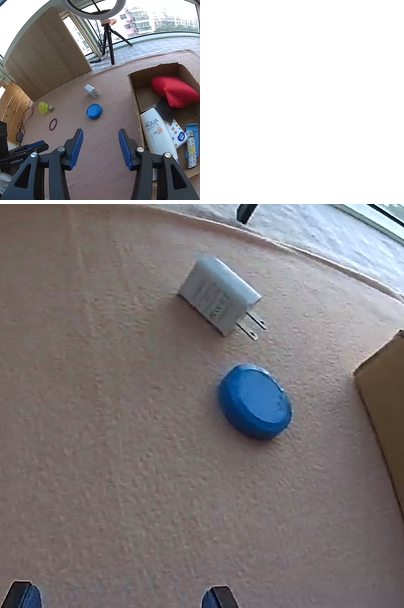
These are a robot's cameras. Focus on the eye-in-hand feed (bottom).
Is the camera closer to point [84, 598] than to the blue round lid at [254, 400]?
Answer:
yes
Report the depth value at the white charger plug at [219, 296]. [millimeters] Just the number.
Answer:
298
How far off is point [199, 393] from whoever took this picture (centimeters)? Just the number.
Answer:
27.5
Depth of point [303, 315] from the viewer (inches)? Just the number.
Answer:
15.3
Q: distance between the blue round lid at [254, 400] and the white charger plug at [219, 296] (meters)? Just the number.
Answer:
0.076
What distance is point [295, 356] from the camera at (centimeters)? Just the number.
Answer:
34.9
